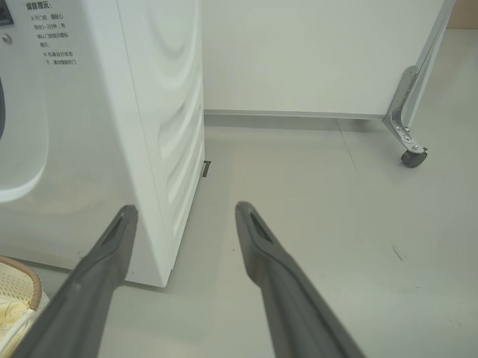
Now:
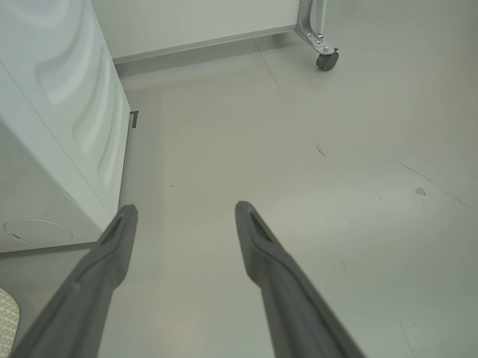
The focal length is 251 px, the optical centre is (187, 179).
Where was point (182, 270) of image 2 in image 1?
[229, 344]
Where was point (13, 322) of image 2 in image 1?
hidden
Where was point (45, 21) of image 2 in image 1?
[175, 84]
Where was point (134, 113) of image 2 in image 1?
[207, 162]
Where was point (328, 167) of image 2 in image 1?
[406, 276]
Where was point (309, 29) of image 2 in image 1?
[398, 122]
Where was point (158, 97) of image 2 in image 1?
[231, 152]
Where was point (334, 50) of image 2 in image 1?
[423, 150]
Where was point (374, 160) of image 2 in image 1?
[459, 281]
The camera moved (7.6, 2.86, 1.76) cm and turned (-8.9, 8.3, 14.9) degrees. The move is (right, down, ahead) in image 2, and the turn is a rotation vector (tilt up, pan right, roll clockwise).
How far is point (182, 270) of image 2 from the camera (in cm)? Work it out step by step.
Match in image 1: (229, 344)
Lens distortion: small
Corrected for the turn = (229, 344) rotated by (8.9, -8.3, -14.9) degrees = (223, 281)
Shift in x = 223 − 182 = 41 px
Pixels from centre = 223 − 187 = 36 px
Depth = (focal length × move right − pixels from centre × move ahead) / shift = (251 × 7.6 − 36 × 1.76) / 41 = (1907.6 − 63.36) / 41 = 1844.24 / 41 = 45.0 cm
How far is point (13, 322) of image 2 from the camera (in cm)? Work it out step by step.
Match in image 1: hidden, so can't triangulate
Estimated depth ≈ 40.4 cm
